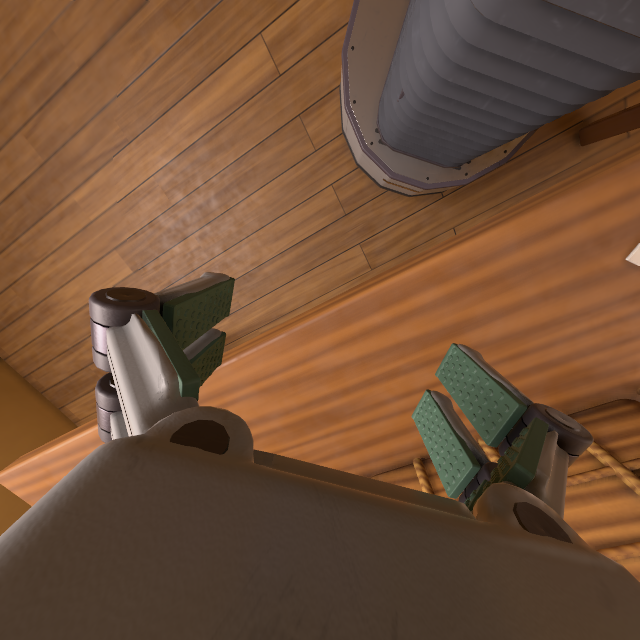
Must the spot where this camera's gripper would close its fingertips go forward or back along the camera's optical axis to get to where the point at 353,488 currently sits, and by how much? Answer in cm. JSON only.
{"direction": "back", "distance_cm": 8.9}

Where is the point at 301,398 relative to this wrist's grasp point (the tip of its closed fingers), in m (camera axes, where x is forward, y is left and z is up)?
(0.266, 0.037, -0.112)

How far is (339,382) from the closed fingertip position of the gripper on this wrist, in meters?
0.265

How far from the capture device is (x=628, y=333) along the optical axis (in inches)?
12.76

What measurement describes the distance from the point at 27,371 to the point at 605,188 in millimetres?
2365

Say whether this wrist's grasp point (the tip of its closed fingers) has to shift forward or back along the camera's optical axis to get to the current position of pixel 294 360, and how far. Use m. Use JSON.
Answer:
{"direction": "forward", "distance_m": 0.241}

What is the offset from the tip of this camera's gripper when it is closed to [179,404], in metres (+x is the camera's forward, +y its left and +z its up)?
(-0.081, 0.034, 0.001)

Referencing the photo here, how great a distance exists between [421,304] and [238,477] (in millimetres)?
333

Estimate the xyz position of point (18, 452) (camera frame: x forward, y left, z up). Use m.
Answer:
(1.278, 1.611, -0.708)

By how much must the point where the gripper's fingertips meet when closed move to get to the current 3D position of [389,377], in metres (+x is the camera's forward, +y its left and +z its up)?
(0.242, -0.101, -0.071)

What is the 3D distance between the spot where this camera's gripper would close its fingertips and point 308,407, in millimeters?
302

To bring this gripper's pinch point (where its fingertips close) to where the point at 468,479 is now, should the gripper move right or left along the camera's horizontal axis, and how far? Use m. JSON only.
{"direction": "right", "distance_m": 0.052}

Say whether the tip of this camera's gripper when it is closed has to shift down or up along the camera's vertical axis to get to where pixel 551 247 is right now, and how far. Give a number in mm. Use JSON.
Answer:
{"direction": "up", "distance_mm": 106}

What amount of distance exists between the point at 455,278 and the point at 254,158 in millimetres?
968

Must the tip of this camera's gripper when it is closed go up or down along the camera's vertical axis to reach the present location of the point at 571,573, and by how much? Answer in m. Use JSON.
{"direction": "down", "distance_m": 0.016}

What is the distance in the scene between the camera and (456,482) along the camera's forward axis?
95 mm

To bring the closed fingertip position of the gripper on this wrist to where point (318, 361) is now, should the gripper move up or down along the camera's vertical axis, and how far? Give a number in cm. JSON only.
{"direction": "down", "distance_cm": 4.6}

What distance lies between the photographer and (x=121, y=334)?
0.200 feet

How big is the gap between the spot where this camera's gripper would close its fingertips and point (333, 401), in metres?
0.289

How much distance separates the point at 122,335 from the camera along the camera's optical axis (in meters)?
0.061
